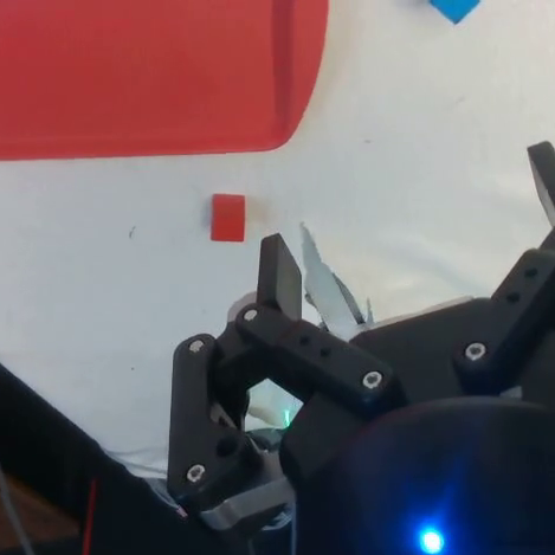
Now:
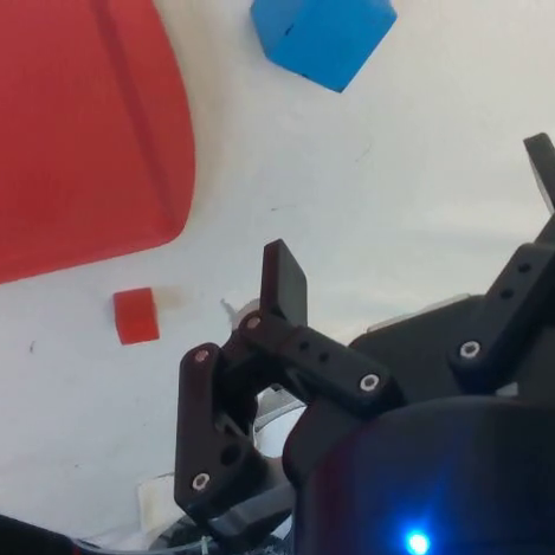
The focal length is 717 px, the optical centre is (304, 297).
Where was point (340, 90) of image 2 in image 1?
[456, 21]
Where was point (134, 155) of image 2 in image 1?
[267, 58]
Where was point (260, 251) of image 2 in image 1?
[346, 179]
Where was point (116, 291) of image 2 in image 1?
[216, 192]
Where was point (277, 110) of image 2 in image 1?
[393, 42]
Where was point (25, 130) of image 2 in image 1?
[188, 15]
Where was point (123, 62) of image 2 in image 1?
out of view
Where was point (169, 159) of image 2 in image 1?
[299, 60]
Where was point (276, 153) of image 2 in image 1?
[383, 83]
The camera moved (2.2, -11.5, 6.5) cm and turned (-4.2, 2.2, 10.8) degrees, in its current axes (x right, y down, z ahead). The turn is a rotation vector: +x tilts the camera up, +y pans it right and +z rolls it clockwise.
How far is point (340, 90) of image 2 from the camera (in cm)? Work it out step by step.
In image 1: (456, 21)
Lens distortion: small
Corrected for the turn = (456, 21) rotated by (4.2, -2.2, -10.8) degrees = (371, -61)
Parallax in y = -61 - 90 = -151 px
Pixels from centre = -61 - 297 = -358 px
Depth = (focal length * move down - pixels from centre * move ahead) / parallax = (717 * (-11.5) - (-358) * 6.5) / (-151) = (-8245.5 - (-2327)) / (-151) = -5918.5 / (-151) = 39.2 cm
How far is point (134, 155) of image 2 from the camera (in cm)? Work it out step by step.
In image 1: (267, 58)
Lens distortion: small
Corrected for the turn = (267, 58) rotated by (4.2, -2.2, -10.8) degrees = (187, 12)
Parallax in y = 12 - 155 = -143 px
Pixels from centre = 12 - 297 = -285 px
Depth = (focal length * move down - pixels from centre * move ahead) / parallax = (717 * (-11.5) - (-285) * 6.5) / (-143) = (-8245.5 - (-1852.5)) / (-143) = -6393 / (-143) = 44.7 cm
